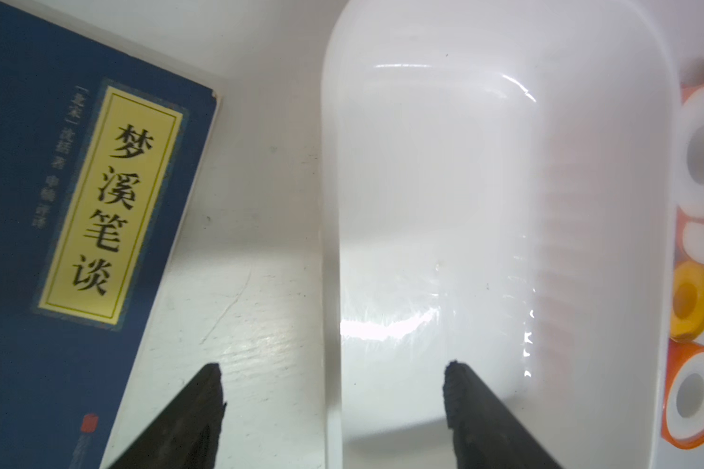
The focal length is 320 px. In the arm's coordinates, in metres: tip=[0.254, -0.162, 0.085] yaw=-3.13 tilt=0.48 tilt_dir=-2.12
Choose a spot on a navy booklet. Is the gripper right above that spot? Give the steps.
Navy booklet: at (20, 215)
Spot straight below the gripper: (306, 293)
Gap right in the picture ~ -0.118 m
Gap up in the picture ~ 0.043 m
Picture right, in the arm's axes = (cos(yaw), sin(yaw)) = (cos(-3.13), sin(-3.13)) = (-1.000, -0.012)
Picture up, in the arm's axes = (-sin(yaw), cos(yaw)) = (0.012, -1.000)
Move = gap right * picture right + gap up * picture up = -0.118 * (-1.000, -0.012) + 0.043 * (0.012, -1.000) = (0.119, -0.042) m
Target = tip + move = (0.254, -0.162) + (0.119, -0.042) = (0.373, -0.204) m
Distance to move = sqrt(0.119**2 + (-0.042)**2) = 0.126 m
Lined up (within 0.02 m)? 0.126 >= 0.02, so no
